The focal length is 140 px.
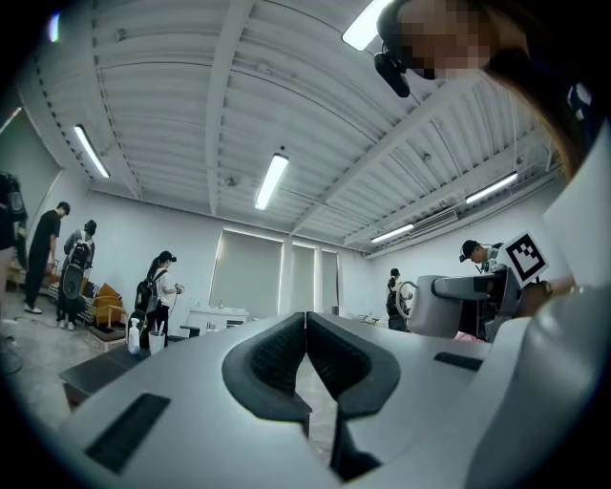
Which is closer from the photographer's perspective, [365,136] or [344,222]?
[365,136]

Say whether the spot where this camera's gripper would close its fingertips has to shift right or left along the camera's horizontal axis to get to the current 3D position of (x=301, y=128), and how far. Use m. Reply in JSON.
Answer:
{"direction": "left", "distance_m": 0.094}

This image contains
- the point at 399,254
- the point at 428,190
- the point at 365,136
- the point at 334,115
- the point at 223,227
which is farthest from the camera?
the point at 399,254

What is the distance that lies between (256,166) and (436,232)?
519.3 cm

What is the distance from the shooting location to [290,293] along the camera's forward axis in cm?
403.8

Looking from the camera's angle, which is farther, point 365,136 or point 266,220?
point 266,220

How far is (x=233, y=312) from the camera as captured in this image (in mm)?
2669

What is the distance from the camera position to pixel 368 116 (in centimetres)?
146.4

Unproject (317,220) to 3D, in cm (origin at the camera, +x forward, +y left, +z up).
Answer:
(403.4, -28.4, 65.8)

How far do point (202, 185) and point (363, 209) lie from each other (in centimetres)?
386.5

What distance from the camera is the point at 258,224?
389.3 cm

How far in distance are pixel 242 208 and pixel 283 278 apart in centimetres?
223.7

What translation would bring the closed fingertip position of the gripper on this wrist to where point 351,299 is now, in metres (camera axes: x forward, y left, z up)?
(4.831, -1.612, -1.999)

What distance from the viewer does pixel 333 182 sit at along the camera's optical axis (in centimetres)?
270.3

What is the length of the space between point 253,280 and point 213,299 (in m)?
1.157

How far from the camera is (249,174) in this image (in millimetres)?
2460

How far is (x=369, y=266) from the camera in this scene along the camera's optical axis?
5964 millimetres

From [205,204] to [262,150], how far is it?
238.7 cm

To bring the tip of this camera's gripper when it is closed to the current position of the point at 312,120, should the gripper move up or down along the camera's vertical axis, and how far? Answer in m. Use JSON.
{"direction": "up", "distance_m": 1.700}

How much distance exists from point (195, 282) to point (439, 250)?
714.6cm

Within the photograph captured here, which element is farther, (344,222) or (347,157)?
(344,222)

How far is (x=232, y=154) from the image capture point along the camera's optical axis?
2018 millimetres

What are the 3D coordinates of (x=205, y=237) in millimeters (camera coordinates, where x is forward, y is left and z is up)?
(3383, 2712, 160)

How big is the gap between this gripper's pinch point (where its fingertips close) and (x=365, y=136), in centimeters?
246.4

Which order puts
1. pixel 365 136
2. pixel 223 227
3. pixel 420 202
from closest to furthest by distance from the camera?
pixel 365 136 < pixel 420 202 < pixel 223 227

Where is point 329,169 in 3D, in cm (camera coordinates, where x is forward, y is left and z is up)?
(240.1, -40.2, 132.5)

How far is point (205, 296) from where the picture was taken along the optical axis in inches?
118.60
